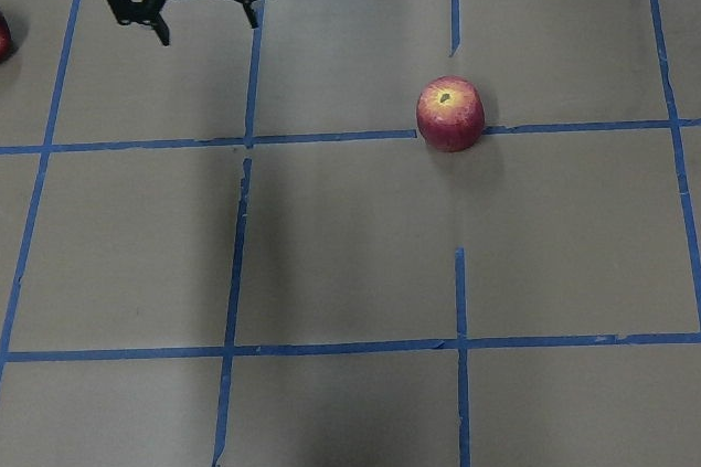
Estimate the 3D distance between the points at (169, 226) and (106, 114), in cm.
16.9
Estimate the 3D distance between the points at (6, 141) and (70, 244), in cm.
16.0
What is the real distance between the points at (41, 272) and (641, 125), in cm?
68.3
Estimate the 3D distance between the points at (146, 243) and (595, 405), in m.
0.508
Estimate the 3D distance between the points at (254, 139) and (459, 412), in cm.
38.4
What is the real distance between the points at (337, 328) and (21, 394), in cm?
32.9
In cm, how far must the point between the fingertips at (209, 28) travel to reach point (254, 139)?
15.6
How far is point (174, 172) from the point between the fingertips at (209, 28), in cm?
18.8
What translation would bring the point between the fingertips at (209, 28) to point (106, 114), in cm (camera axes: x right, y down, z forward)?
-15.8, 8.4, 12.0
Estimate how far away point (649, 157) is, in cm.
86.2
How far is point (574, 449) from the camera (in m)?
0.739
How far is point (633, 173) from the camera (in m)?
0.855
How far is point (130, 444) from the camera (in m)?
0.765
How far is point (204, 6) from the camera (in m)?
0.982
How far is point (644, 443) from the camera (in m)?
0.740
